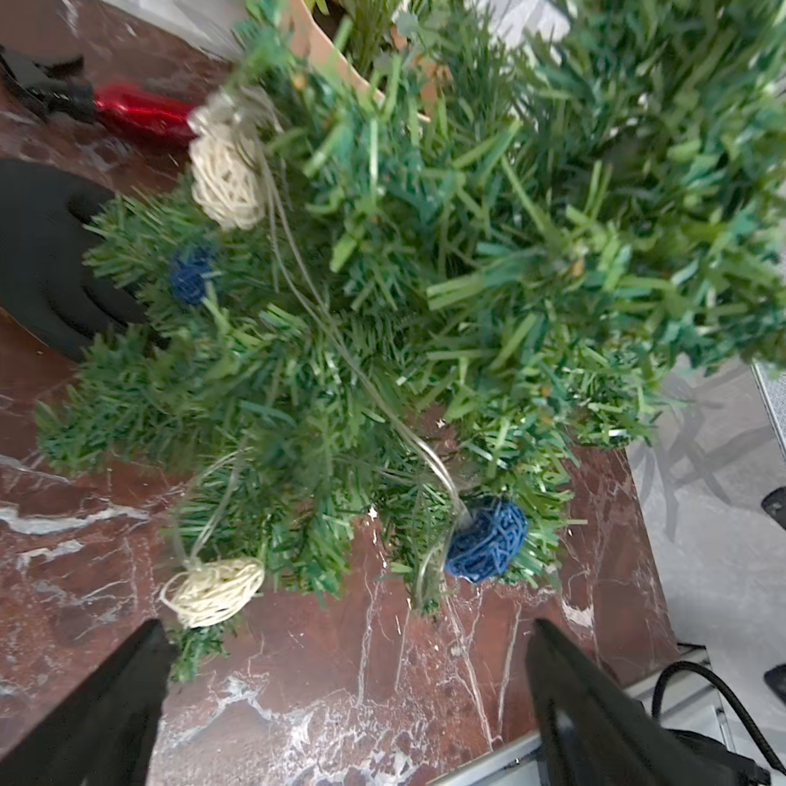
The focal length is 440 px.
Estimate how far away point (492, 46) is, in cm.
16.9
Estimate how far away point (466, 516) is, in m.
0.147
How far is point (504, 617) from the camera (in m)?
0.487
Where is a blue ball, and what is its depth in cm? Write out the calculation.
Location: (483, 552)
Edge pixels: (462, 578), (513, 503)
Size in pixels = √((513 - 462)² + (578 - 503)²) = 91 px
Real size ≈ 2.9 cm
Distance from the camera = focal length · real size / size in pixels = 440 · 2.9 / 91 = 14.0 cm
